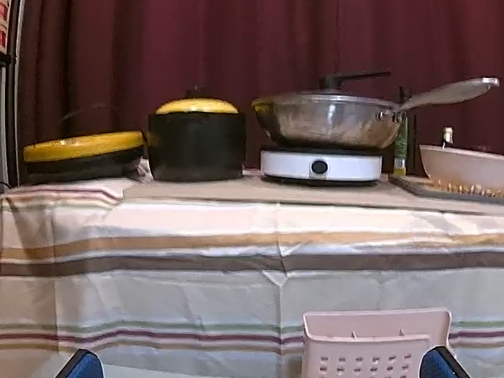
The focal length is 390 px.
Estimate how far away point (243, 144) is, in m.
0.827
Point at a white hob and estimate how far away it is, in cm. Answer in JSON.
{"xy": [321, 164], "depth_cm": 67.3}
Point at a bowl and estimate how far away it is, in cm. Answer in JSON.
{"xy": [474, 167], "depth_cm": 60.8}
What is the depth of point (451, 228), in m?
0.585
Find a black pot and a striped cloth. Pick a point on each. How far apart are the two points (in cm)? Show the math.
Black pot: at (197, 142), depth ≈ 74.9 cm
Striped cloth: at (293, 267), depth ≈ 60.2 cm
Gap across the image ≈ 30.0 cm
Depth gap = 74.9 - 60.2 = 14.7 cm
Straight-line distance = √(gap across the image² + depth gap²) = √(30.0² + 14.7²) = 33.4 cm
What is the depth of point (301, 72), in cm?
105.1
